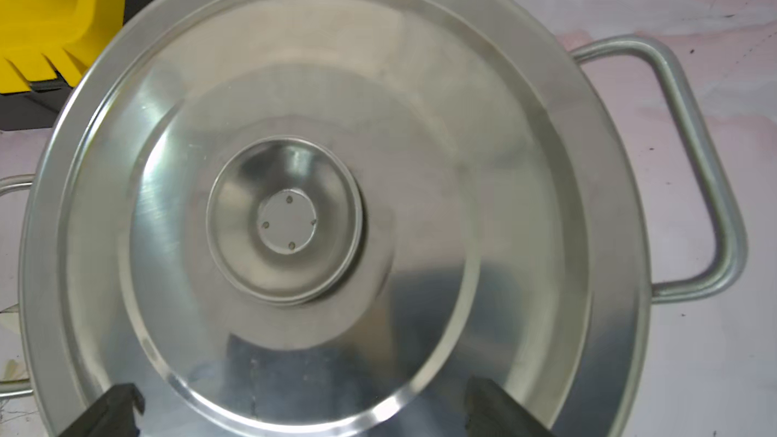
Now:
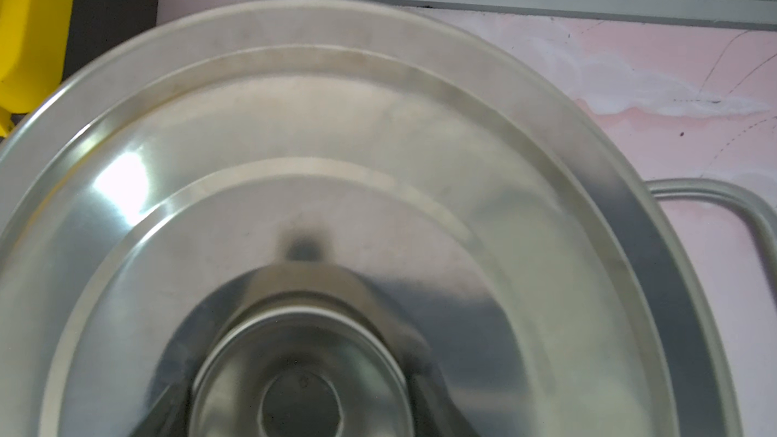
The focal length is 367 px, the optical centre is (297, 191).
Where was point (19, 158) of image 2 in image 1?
[96, 78]
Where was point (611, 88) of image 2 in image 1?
[614, 16]
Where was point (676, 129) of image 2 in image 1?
[686, 47]
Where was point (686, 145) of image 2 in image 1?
[697, 61]
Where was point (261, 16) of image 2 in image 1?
out of view
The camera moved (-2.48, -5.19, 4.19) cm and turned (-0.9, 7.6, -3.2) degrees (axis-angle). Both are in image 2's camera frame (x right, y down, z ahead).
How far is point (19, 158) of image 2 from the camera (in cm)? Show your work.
Same point in image 1: (96, 78)
Lens distortion: small, but non-square pixels can throw off triangulation
Depth: about 13.0 cm
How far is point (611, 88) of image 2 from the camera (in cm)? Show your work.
Same point in image 1: (614, 16)
Lens distortion: small, but non-square pixels can throw off triangulation
Depth: about 30.5 cm
